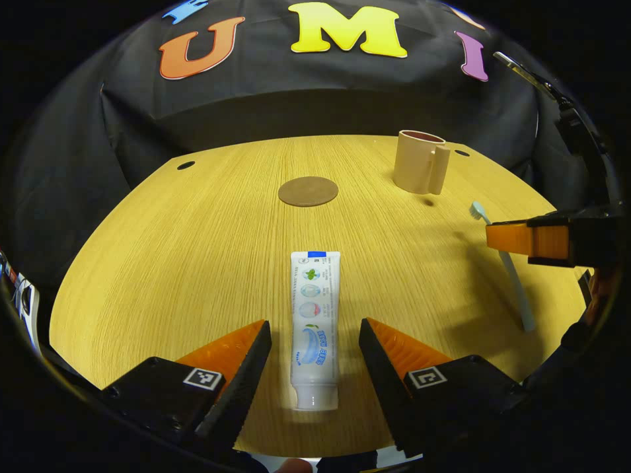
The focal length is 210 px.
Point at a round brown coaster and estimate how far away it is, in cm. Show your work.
Location: (309, 191)
Edge pixels: (278, 191), (337, 191)
Size in pixels = 337 - 278 = 59 px
True size ≈ 8.4 cm
Distance from the camera = focal length * true size / size in pixels = 210 * 8.4 / 59 = 29.9 cm
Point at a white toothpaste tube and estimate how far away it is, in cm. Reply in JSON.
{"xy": [315, 265], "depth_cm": 17.2}
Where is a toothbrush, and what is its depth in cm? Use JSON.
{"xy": [476, 209], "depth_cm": 18.3}
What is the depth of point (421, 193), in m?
0.279
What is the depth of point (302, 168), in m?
0.353
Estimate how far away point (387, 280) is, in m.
0.177
